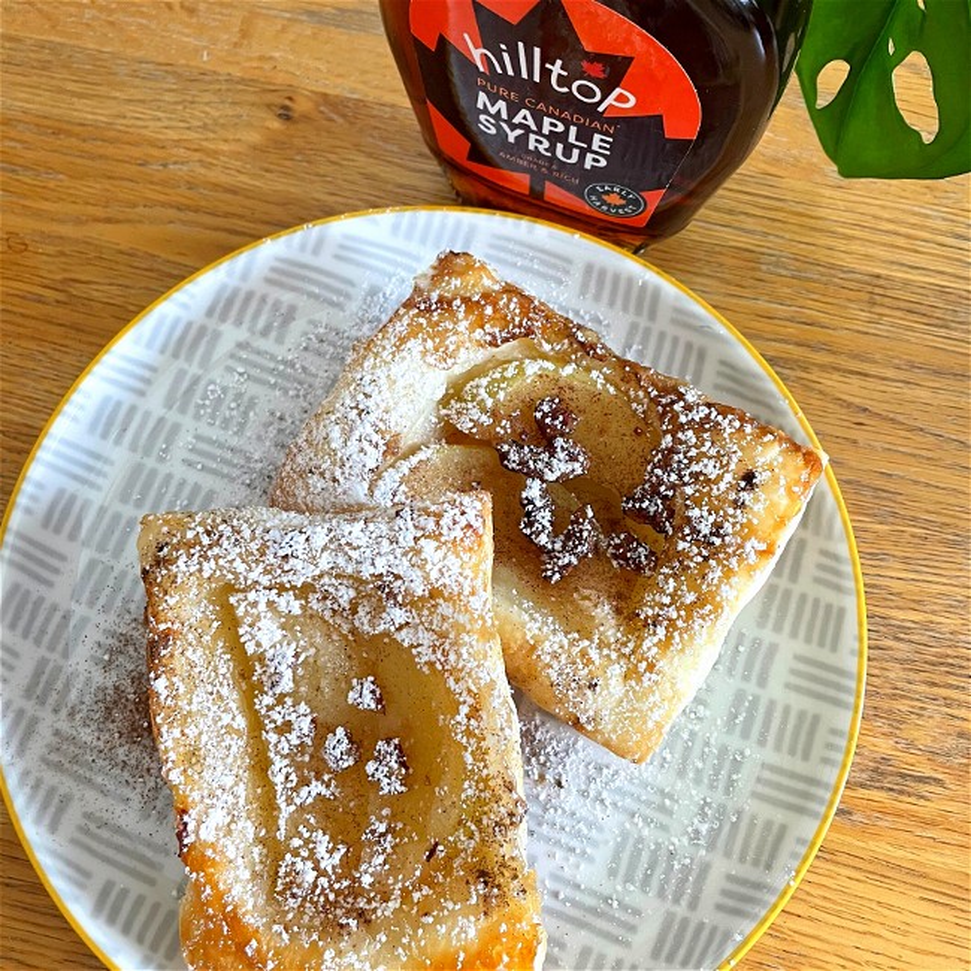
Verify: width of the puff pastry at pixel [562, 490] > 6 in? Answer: No.
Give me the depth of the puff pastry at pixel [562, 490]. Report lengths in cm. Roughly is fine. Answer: 36 cm.
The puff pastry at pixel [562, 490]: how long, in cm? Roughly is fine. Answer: 11 cm.
